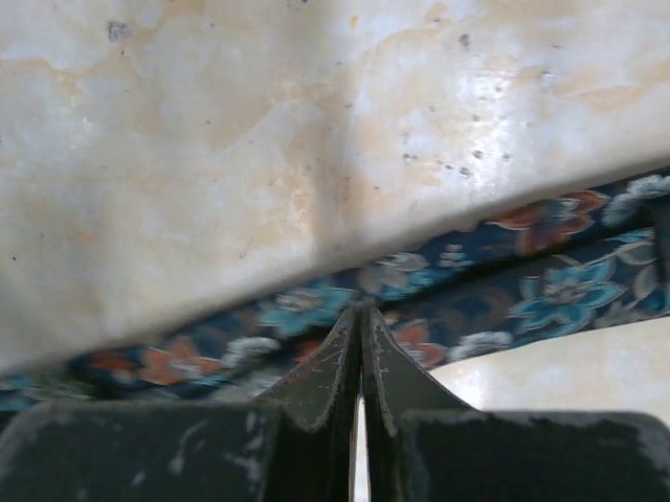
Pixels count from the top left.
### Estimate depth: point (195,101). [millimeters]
roughly 156 mm

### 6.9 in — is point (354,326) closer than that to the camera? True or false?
true

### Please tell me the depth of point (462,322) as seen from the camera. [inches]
roughly 6.6 in

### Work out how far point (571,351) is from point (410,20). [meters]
roughly 0.146 m

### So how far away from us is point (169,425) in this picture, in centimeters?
roughly 3.3 cm

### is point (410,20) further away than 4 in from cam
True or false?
true

